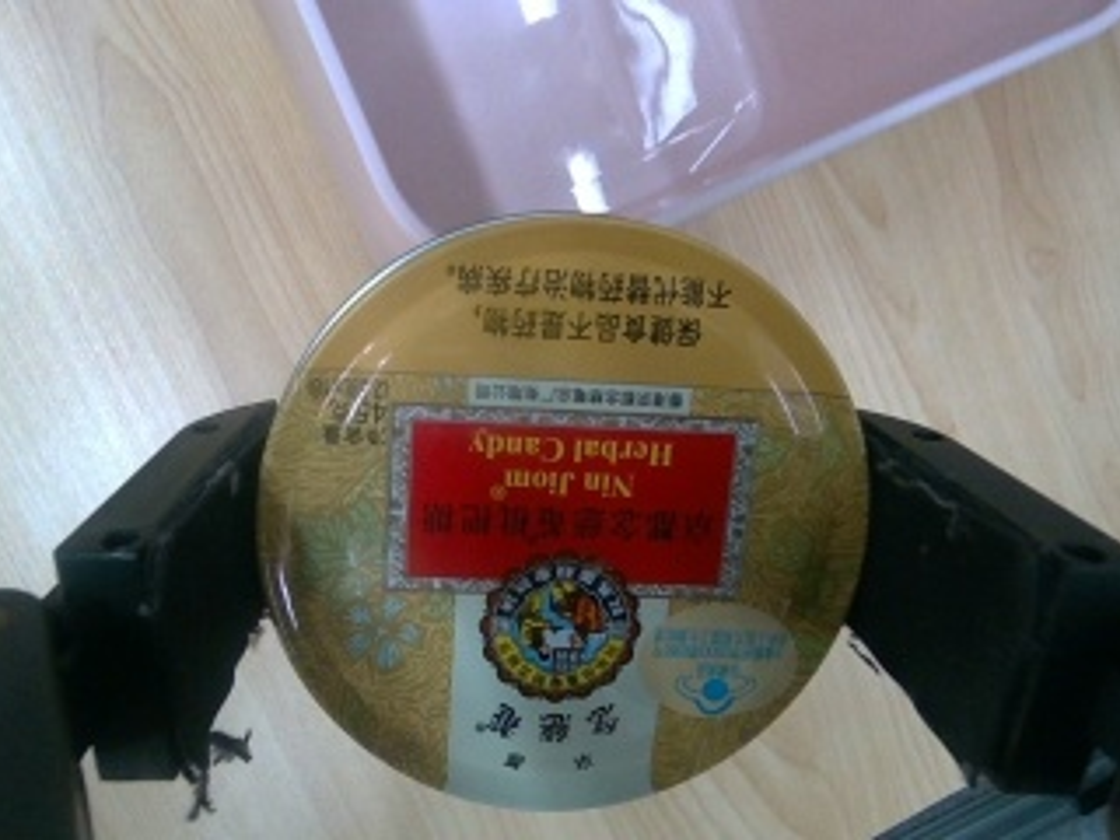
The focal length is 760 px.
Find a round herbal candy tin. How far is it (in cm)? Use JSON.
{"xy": [565, 474], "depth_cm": 7.9}
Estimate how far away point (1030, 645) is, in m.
0.066
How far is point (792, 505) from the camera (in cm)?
8.2
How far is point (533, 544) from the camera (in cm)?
8.0
